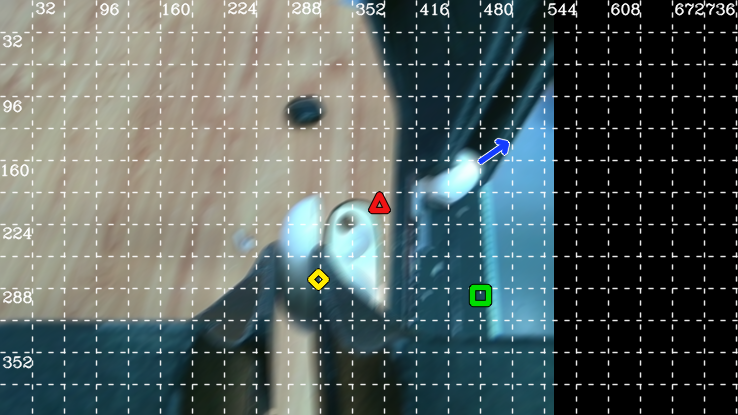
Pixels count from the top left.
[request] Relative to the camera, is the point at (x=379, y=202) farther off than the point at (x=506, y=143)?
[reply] yep
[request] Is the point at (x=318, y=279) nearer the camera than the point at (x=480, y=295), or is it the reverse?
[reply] point at (x=318, y=279)
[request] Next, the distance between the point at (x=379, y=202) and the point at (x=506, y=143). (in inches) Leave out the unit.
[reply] 17
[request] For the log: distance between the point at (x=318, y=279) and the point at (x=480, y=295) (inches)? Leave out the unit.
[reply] 20
